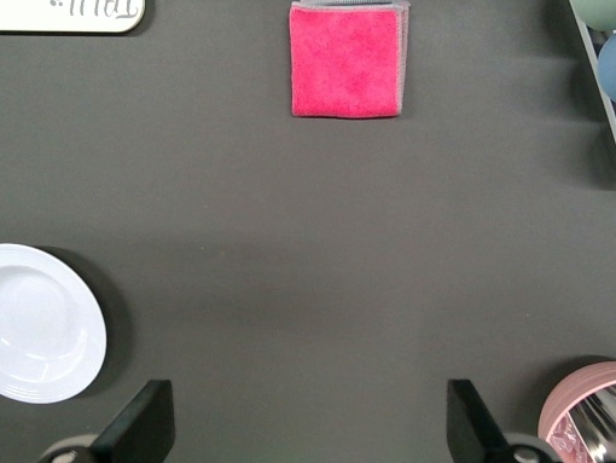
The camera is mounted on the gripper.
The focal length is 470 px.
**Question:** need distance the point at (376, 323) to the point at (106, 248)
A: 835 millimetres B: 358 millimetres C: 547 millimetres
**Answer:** B

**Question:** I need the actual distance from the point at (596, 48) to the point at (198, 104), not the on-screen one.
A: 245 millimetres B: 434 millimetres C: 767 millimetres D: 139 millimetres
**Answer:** B

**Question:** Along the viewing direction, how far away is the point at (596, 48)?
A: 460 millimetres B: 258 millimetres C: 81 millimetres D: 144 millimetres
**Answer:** A

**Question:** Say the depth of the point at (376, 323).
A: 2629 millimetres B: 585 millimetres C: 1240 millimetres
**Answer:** B

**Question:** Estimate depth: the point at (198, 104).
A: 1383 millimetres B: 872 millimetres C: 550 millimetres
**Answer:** C

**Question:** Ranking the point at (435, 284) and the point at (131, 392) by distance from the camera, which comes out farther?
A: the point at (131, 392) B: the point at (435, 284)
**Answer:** A

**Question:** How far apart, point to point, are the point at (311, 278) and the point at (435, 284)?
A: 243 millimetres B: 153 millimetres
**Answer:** B

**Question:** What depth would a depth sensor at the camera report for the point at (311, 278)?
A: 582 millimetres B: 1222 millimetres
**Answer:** A

